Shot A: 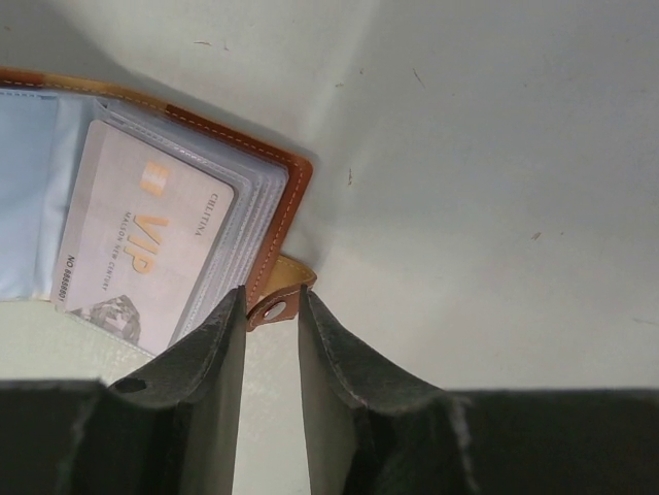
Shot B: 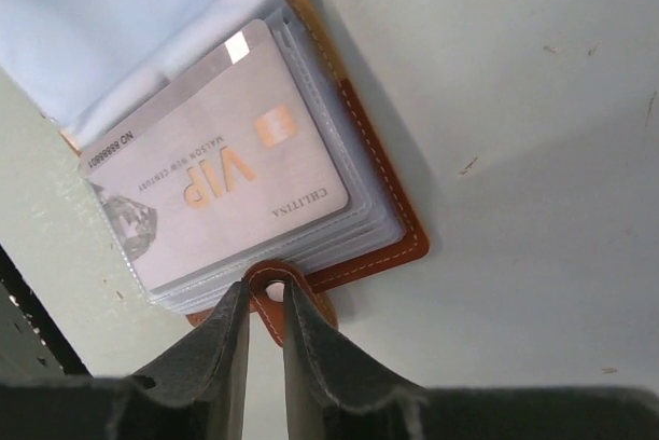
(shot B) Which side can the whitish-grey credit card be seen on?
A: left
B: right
A
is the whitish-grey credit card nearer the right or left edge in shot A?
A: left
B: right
A
